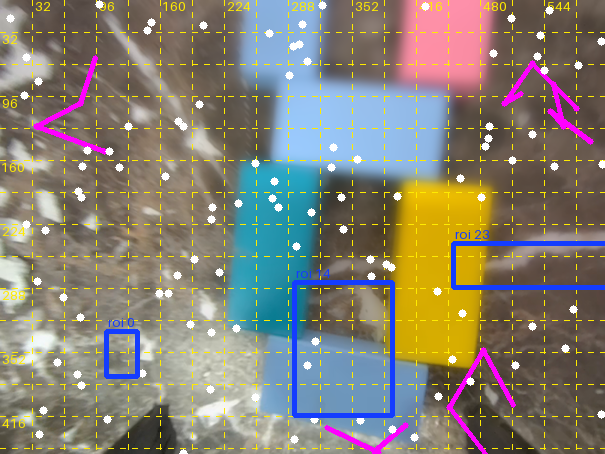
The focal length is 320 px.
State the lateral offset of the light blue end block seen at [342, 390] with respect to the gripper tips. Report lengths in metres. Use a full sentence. Lining my fingers up with the light blue end block seen at [342, 390] takes a sideways move of 0.009 m to the right.
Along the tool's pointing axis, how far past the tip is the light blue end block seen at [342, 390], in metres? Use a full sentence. To be level with the light blue end block seen at [342, 390], the gripper must still advance 0.024 m.
